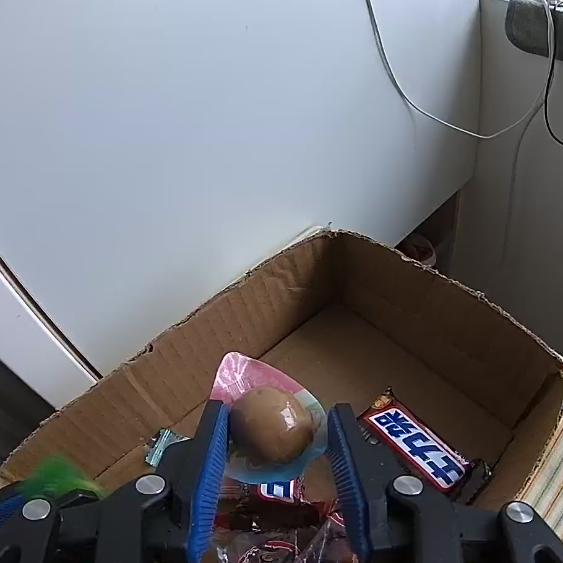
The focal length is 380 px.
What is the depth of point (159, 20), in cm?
16.6
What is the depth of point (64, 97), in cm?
15.8
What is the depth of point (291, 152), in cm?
29.0
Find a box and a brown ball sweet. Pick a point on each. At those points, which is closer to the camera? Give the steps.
Box: pixel (342, 312), depth ~ 25.7 cm
Brown ball sweet: pixel (270, 424), depth ~ 11.3 cm
Compare the depths: 11.3 < 25.7
Closer to the camera: brown ball sweet
